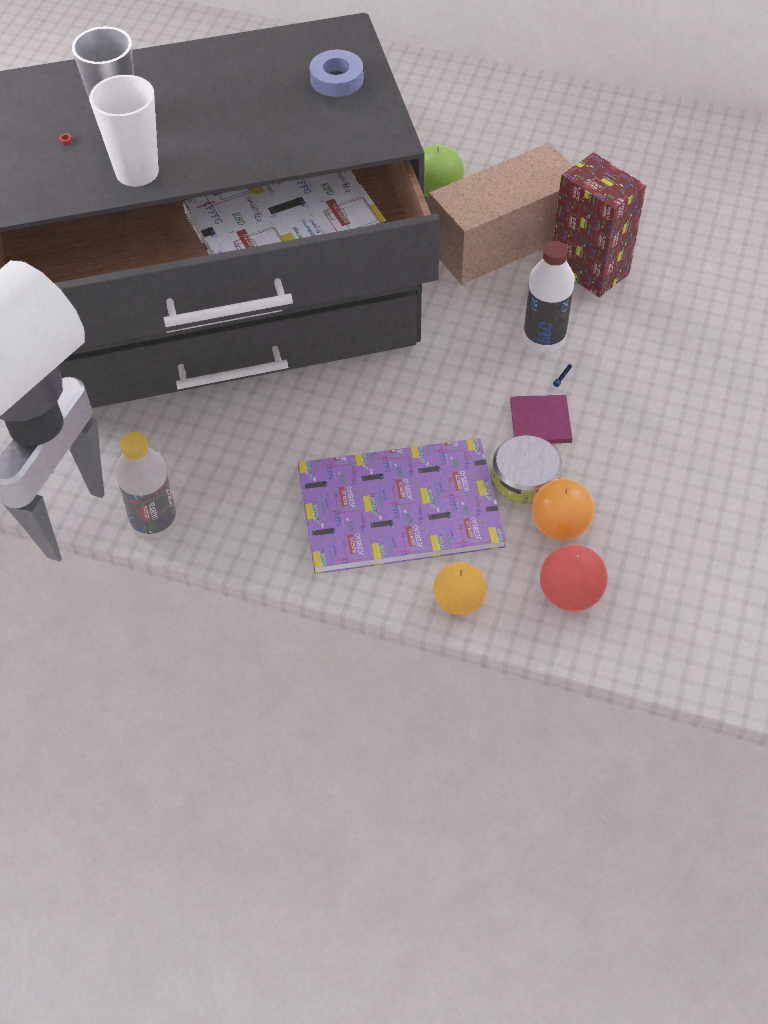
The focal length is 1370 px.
- d(the spot at pixel (644, 323), the box at (499, 212)): 0.24 metres
- depth reading for the spot at pixel (644, 323): 1.83 metres
- the bottle at (549, 300) depth estimate: 1.73 metres
